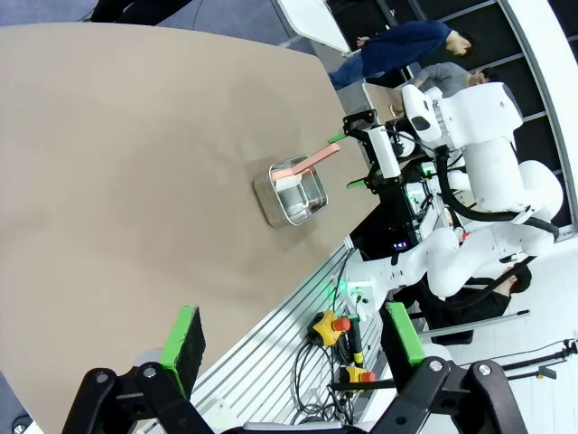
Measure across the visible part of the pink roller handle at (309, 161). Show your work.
Real size ≈ 14.1 cm
Edge pixels: (272, 180), (338, 147)
Size in pixels = √((338 - 272)² + (180 - 147)²) = 74 px
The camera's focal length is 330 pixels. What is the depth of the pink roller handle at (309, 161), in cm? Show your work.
Distance = focal length × real size / size in pixels = 330 × 14.1 / 74 = 62.9 cm
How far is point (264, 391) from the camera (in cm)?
71.0
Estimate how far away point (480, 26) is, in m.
2.914
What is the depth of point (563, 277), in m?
2.613
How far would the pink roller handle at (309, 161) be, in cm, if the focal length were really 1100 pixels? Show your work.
Distance = focal length × real size / size in pixels = 1100 × 14.1 / 74 = 209.6 cm
